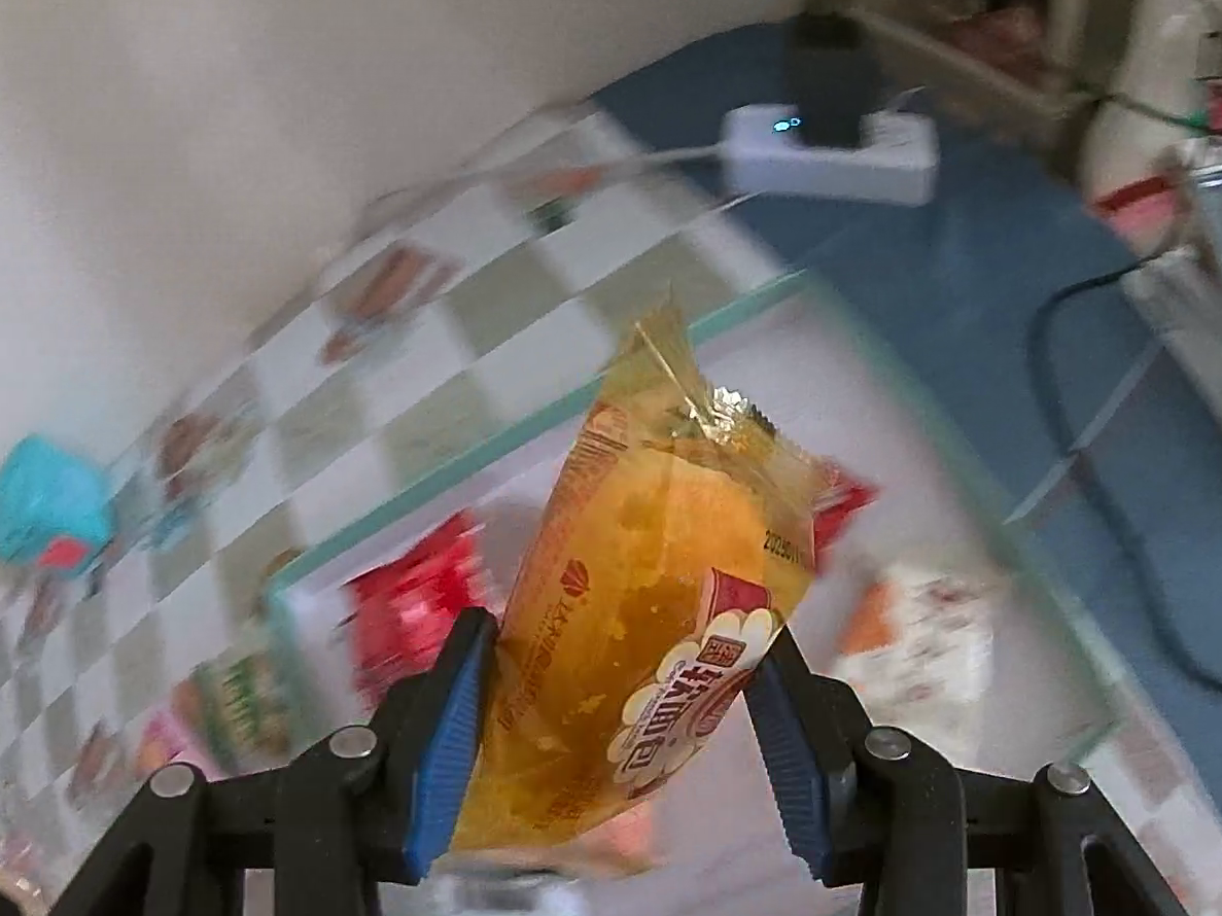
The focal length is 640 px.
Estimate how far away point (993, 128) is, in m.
0.305
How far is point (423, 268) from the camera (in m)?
0.361
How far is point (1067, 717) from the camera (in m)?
0.177
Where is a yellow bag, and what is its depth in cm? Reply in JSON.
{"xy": [666, 564], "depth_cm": 8.5}
